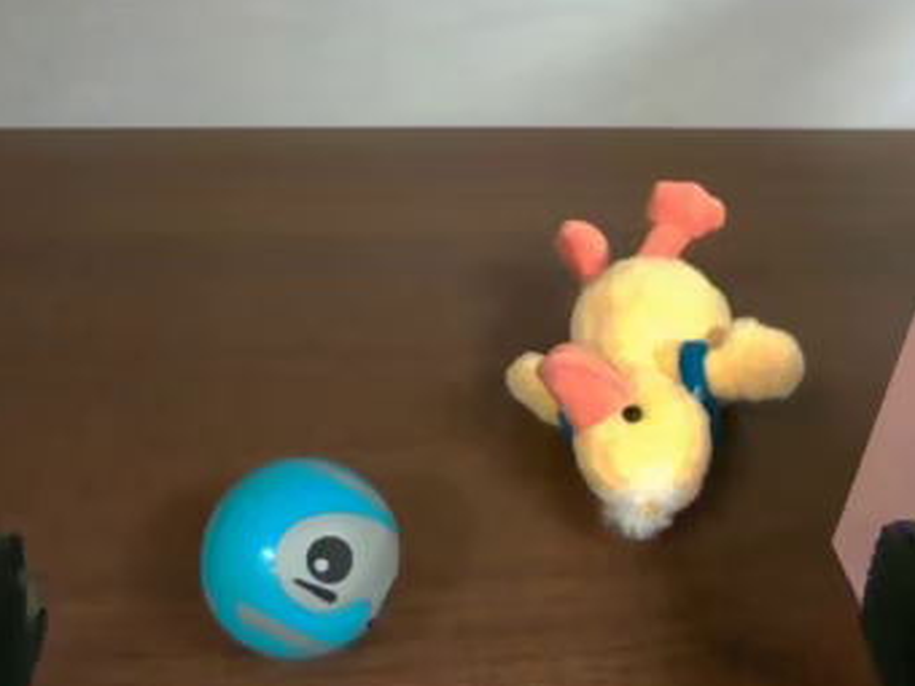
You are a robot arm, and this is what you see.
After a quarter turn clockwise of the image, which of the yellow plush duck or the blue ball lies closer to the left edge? The blue ball.
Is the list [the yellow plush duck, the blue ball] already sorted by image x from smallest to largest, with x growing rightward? No.
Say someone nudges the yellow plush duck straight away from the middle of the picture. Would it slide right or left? Right.
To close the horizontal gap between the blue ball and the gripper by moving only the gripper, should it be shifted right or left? Left.
